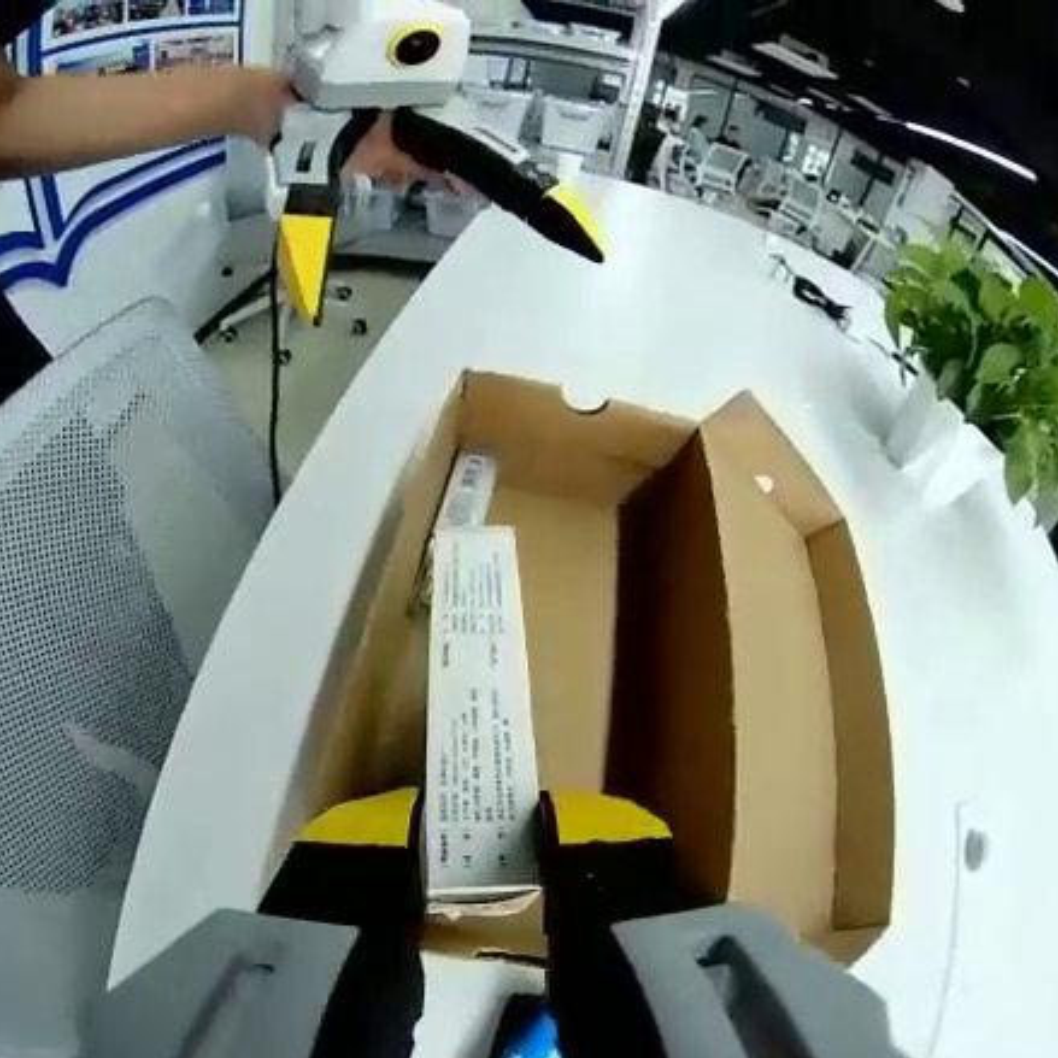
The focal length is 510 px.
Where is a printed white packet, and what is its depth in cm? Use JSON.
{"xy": [483, 700], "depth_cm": 13.0}
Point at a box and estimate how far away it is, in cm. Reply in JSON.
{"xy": [553, 531], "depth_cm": 34.0}
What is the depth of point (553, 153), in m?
1.52
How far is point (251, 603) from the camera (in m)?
0.29
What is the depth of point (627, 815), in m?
0.09
